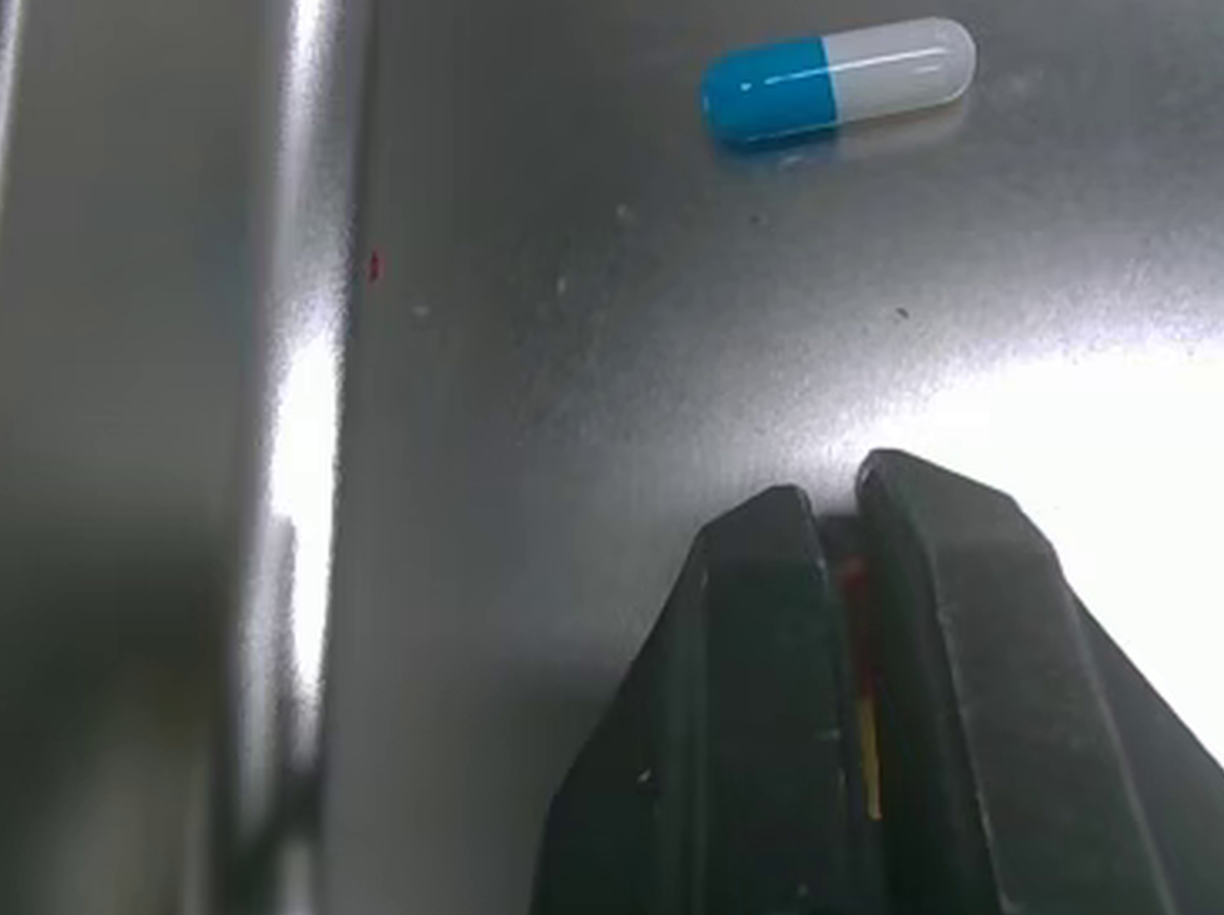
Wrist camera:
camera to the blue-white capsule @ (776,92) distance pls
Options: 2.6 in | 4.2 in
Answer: 4.2 in
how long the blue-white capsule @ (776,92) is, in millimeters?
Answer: 22 mm
